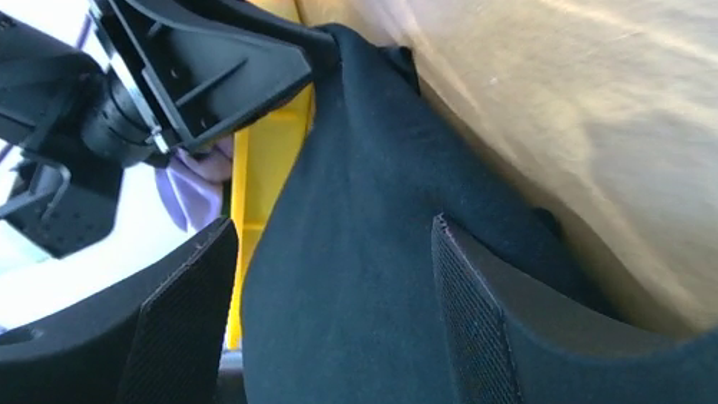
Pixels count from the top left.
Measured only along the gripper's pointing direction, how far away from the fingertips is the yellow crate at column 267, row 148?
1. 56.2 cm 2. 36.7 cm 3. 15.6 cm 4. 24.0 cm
4. 24.0 cm
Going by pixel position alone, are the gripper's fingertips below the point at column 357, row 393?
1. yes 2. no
2. no
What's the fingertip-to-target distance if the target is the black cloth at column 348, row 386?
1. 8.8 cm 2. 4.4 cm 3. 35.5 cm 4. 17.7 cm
1. 8.8 cm
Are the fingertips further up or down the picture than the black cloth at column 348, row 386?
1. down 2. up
2. up
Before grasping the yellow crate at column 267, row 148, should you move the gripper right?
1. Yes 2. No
2. No
